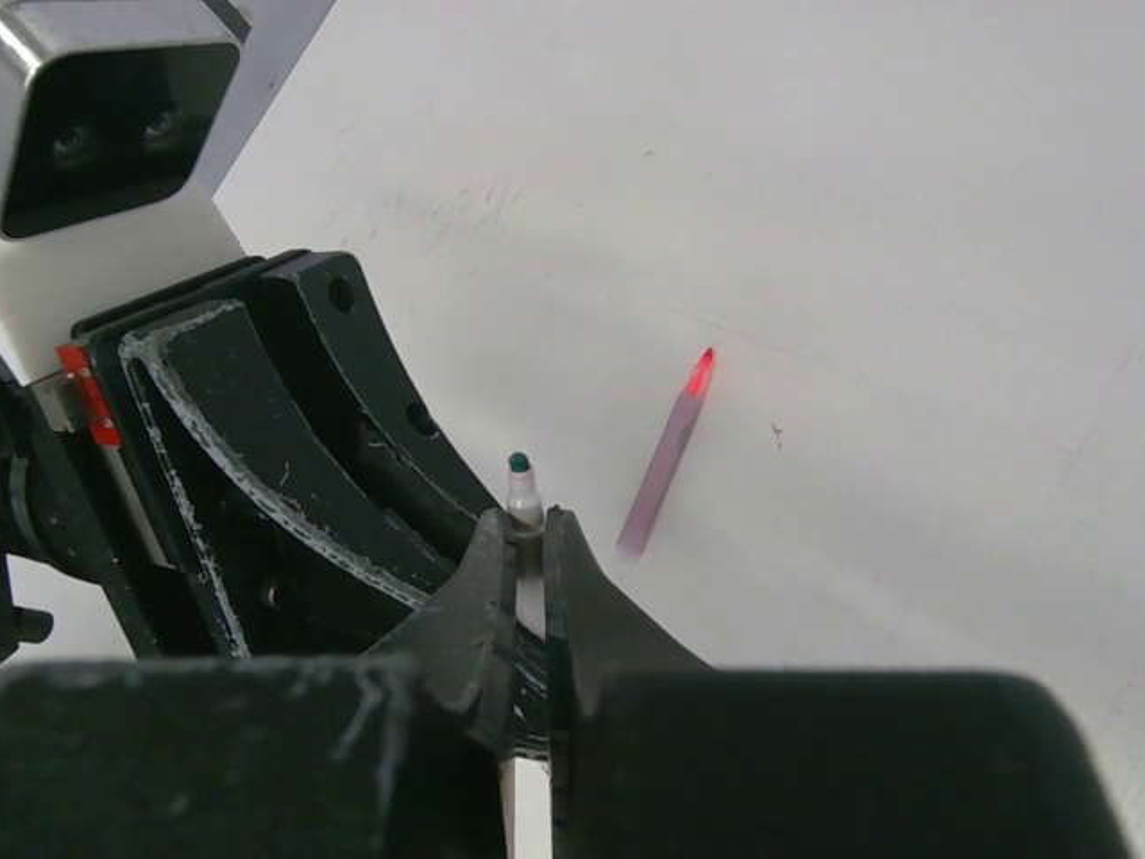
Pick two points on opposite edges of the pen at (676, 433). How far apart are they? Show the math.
Real span ≈ 10.3 cm
Endpoints: (625, 557), (711, 349)
Apparent span = √((711 − 625)² + (557 − 349)²) = 225 px
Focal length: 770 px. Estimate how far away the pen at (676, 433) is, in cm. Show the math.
Distance = focal length × real span / apparent span = 770 × 10.3 / 225 = 35.2 cm
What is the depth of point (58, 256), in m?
0.143
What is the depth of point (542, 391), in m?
0.396
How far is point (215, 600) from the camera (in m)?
0.151
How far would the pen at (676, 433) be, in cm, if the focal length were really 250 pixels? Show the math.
Distance = focal length × real span / apparent span = 250 × 10.3 / 225 = 11.4 cm
